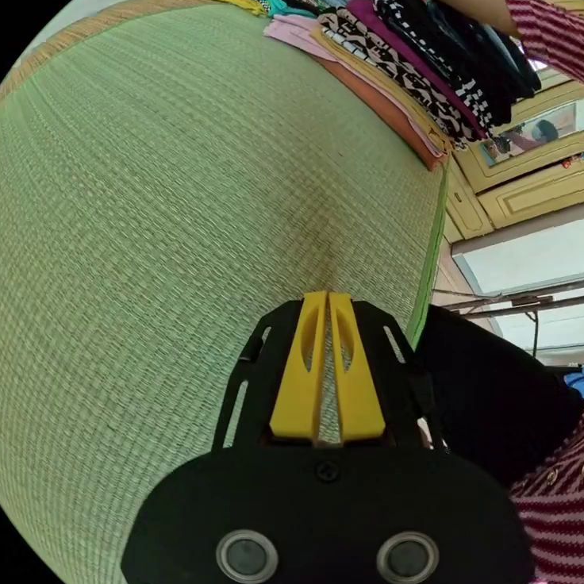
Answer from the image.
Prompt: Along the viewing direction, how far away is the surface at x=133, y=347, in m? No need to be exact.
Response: 0.19 m from the camera.

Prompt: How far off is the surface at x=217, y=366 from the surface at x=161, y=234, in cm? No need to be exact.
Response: roughly 15 cm

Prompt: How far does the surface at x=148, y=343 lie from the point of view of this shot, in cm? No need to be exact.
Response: I'd say 20 cm.

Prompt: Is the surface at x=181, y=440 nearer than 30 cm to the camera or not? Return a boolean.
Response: True

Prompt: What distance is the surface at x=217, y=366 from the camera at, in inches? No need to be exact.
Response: Estimated at 9 in.

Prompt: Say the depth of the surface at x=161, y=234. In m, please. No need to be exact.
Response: Roughly 0.22 m.

